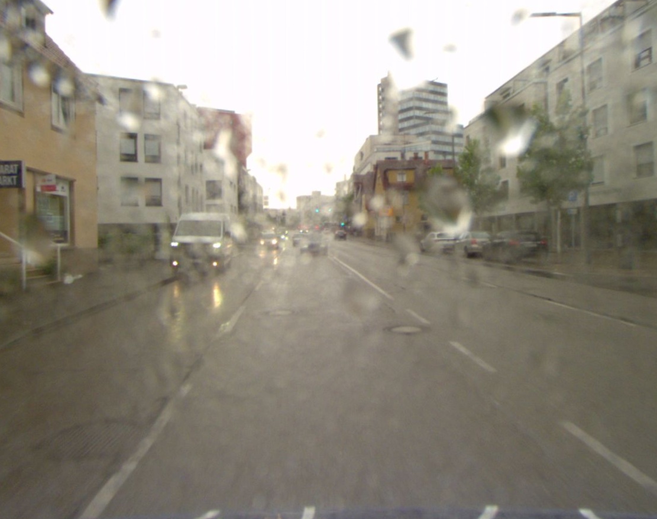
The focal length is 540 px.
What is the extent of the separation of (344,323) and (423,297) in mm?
4329

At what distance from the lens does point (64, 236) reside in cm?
1789

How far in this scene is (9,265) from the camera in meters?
14.5

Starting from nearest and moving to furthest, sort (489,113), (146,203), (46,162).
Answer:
1. (46,162)
2. (146,203)
3. (489,113)

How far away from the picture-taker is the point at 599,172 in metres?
34.7

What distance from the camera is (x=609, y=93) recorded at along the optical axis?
32.8 meters

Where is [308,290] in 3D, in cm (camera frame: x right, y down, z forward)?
(-61, 86, 1530)

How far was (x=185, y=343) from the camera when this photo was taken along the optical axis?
8464 mm

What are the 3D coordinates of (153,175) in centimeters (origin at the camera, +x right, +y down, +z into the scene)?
(-1133, -543, 3401)

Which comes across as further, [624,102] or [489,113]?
[489,113]

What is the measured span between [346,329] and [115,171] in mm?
27918

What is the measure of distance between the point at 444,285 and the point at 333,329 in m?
7.64

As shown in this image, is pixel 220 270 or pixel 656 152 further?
pixel 656 152

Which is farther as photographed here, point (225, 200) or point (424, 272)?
point (225, 200)

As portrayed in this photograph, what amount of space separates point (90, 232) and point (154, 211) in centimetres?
1450

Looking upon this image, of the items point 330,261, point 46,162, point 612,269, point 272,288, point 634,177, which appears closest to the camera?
point 272,288

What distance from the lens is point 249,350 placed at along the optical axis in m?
7.75

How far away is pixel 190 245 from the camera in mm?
20007

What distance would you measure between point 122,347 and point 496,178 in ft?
126

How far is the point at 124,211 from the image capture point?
109ft

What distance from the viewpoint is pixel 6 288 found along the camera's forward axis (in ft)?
42.1

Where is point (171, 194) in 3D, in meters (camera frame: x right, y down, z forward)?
(-10.30, -4.28, 34.69)

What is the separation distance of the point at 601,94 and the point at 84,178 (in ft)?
100
